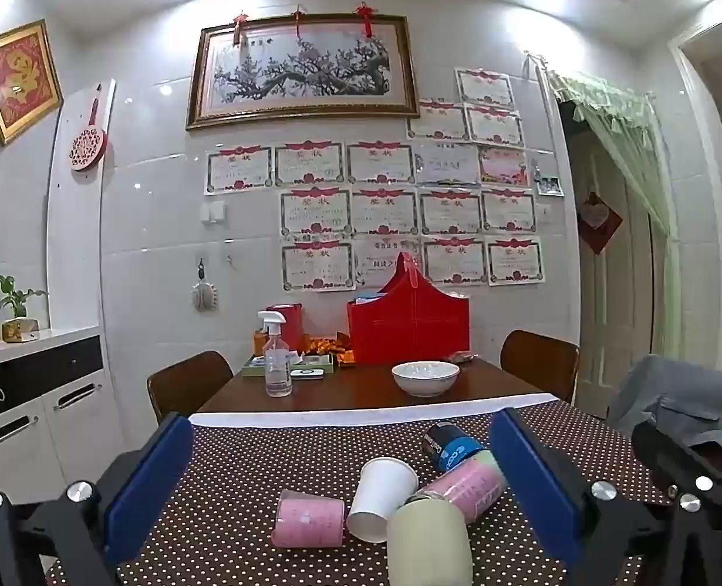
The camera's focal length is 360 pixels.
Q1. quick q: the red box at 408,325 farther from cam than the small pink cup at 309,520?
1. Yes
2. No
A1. 1. Yes

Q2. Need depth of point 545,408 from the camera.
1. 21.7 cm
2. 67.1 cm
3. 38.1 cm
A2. 2. 67.1 cm

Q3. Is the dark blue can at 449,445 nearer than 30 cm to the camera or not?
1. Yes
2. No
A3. 2. No

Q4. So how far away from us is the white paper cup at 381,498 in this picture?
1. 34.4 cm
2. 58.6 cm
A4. 1. 34.4 cm

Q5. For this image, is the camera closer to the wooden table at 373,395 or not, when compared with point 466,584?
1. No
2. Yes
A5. 1. No

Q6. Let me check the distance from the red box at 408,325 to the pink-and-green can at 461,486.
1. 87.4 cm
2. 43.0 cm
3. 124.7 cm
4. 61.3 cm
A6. 1. 87.4 cm

